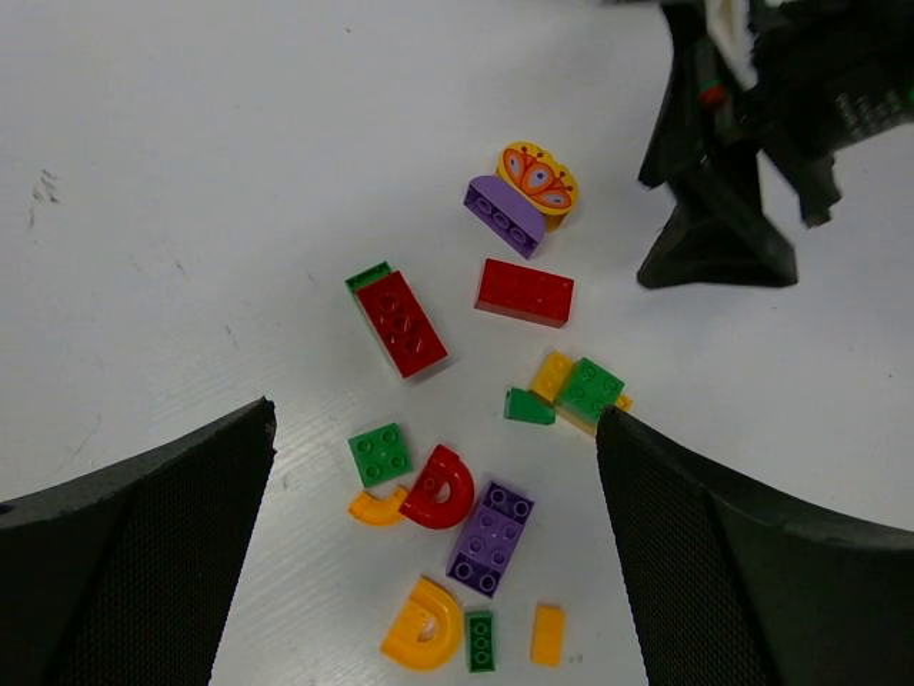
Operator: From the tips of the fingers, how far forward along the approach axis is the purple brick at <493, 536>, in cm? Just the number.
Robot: 4.7
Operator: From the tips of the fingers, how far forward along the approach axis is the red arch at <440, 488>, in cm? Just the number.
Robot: 7.2
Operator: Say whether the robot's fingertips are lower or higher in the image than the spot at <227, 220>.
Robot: lower
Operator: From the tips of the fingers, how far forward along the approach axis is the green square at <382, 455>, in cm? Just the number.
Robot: 8.6
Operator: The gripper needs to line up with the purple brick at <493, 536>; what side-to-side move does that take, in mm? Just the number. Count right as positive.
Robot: 29
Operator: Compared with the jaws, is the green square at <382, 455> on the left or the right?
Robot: left
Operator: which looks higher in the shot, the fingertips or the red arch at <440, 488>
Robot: the fingertips
